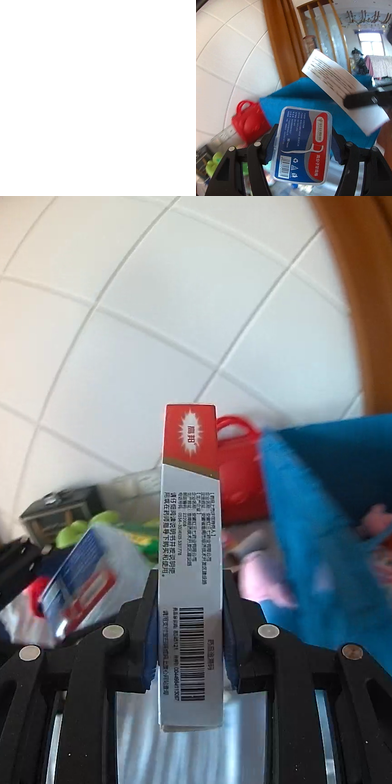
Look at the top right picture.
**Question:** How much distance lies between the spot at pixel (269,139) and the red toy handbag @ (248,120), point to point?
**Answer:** Roughly 57.5 cm.

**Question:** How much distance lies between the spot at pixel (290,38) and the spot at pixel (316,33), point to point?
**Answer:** Roughly 75.4 cm.

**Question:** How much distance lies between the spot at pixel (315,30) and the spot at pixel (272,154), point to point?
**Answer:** Roughly 178.5 cm.

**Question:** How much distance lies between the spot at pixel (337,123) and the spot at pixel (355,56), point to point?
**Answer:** Roughly 400.6 cm.

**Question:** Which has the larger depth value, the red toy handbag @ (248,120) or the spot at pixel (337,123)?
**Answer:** That's the red toy handbag @ (248,120).

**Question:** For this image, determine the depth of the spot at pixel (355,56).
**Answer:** Around 293.0 cm.

